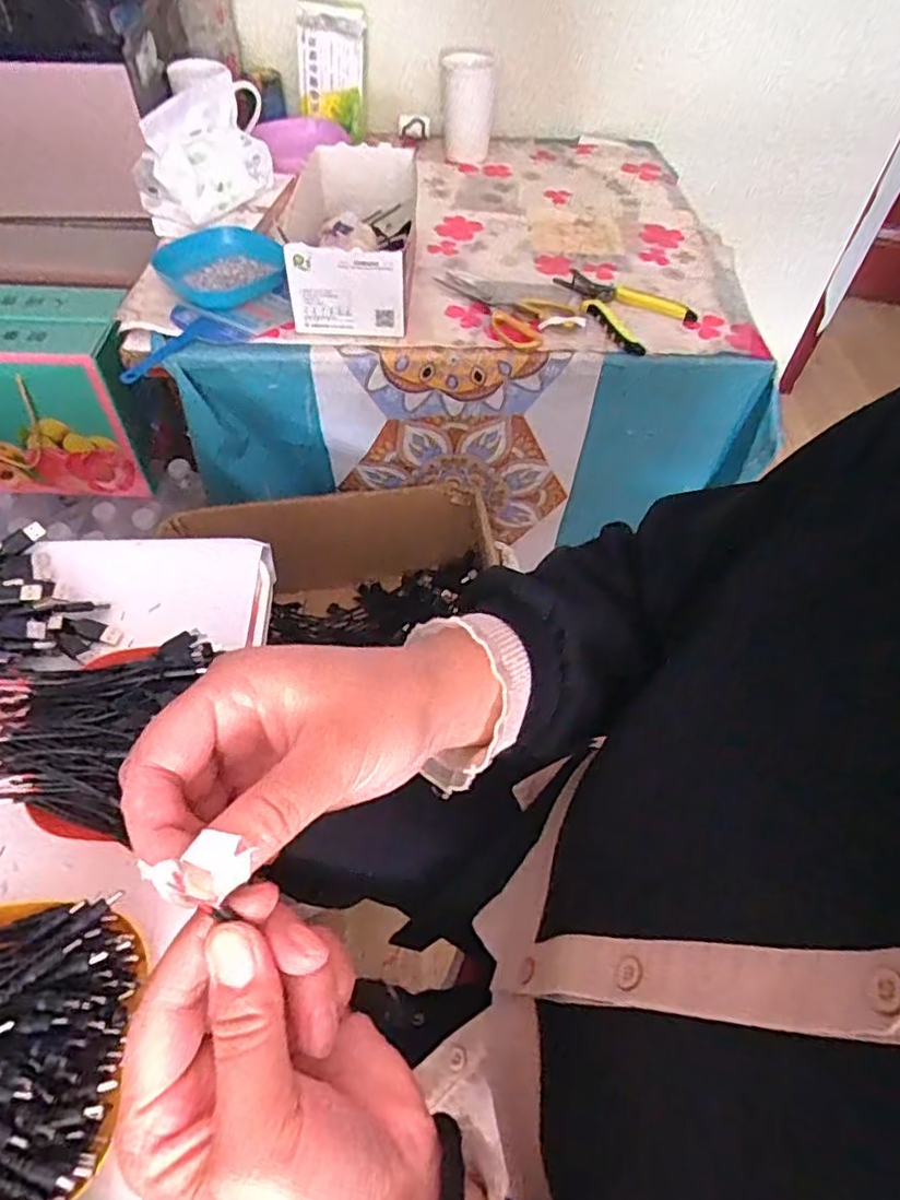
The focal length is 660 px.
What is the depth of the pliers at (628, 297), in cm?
78.4
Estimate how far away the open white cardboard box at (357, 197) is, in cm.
76.5
